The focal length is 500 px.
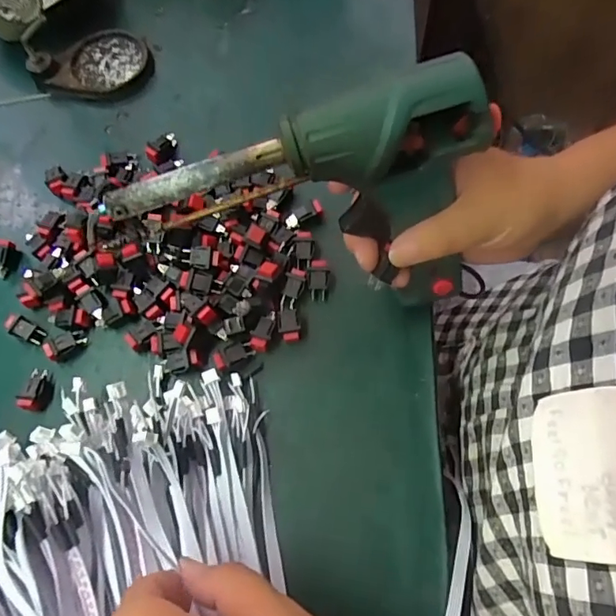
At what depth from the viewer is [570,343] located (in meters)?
0.20

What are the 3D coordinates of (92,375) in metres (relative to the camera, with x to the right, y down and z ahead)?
(-0.138, 0.043, 0.317)

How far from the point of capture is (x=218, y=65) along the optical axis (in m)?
0.39

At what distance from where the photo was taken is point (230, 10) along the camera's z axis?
0.41m

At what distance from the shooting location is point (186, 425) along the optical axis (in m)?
0.28

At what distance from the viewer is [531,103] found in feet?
2.94

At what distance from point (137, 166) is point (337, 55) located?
0.18 metres

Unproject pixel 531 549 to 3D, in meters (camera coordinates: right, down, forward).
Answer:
(0.086, 0.093, 0.192)

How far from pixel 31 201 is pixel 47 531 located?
9.64 inches

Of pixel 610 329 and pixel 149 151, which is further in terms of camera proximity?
pixel 149 151

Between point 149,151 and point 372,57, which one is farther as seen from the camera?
point 372,57

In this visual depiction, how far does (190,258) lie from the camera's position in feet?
1.03

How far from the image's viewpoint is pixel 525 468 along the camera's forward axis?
202 mm

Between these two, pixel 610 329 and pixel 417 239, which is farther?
pixel 417 239

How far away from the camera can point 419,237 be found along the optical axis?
0.25m

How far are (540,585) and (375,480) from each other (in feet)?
0.38

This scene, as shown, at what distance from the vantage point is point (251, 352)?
1.014 ft

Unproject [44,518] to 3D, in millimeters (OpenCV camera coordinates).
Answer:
(-126, 100, 236)

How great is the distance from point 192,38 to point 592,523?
0.42 m

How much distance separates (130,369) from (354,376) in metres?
0.14

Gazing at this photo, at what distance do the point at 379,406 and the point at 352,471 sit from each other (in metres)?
0.04

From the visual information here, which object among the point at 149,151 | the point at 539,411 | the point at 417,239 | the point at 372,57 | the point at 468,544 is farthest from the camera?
the point at 372,57

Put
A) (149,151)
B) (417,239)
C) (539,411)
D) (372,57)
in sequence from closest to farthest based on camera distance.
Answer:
1. (539,411)
2. (417,239)
3. (149,151)
4. (372,57)
